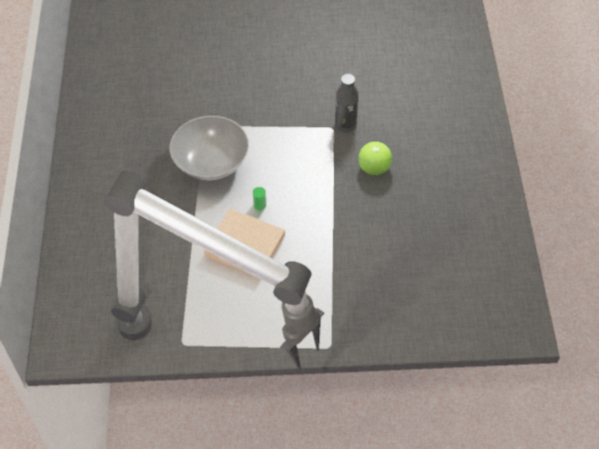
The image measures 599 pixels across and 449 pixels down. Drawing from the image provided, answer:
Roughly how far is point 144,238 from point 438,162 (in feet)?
2.34

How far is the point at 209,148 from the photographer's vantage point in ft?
7.96

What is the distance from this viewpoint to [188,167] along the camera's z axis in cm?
238.2

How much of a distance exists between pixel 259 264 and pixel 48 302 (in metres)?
0.65

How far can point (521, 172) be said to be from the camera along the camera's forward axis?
356.6cm

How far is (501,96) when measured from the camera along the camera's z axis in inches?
99.29

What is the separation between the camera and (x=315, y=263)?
2241 millimetres

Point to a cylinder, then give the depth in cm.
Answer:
(259, 198), 228.8 cm

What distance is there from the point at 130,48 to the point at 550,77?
183.7 cm

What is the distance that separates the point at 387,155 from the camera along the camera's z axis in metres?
2.34

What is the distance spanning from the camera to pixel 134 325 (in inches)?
82.96

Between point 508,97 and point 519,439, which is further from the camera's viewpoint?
point 508,97

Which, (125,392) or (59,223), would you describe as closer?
(59,223)

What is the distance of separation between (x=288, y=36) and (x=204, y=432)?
119.5cm

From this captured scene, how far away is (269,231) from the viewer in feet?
7.42

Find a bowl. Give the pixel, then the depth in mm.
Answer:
(210, 147), 2428 mm

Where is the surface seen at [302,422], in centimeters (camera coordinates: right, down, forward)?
(1.0, 59.2, 302.8)

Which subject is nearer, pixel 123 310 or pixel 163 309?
pixel 123 310

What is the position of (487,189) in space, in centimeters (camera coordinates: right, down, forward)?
(43.7, -8.2, 235.7)
